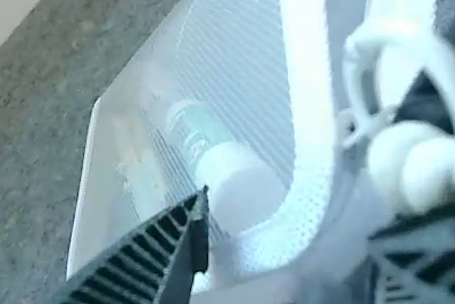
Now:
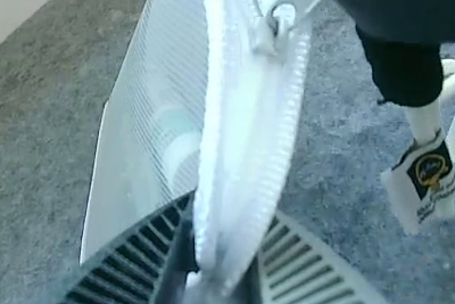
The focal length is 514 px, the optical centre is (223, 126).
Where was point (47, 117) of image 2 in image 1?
[31, 138]
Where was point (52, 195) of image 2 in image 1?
[43, 215]
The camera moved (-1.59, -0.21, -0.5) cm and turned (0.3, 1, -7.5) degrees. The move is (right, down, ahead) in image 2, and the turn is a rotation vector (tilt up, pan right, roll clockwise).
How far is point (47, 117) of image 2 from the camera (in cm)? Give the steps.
In image 1: (31, 138)
Lens distortion: small
With the camera's turn undone = (31, 138) rotated by (-0.3, -1, 7.5) degrees = (21, 115)
Shift in x = 21 - 47 = -26 px
Pixels from centre = 21 - 223 = -202 px
Depth = (focal length · move right - pixels from centre · move ahead) / shift = (514 · (-1.59) - (-202) · (-0.5)) / (-26) = (-817.26 - 101) / (-26) = -918.26 / (-26) = 35.3 cm
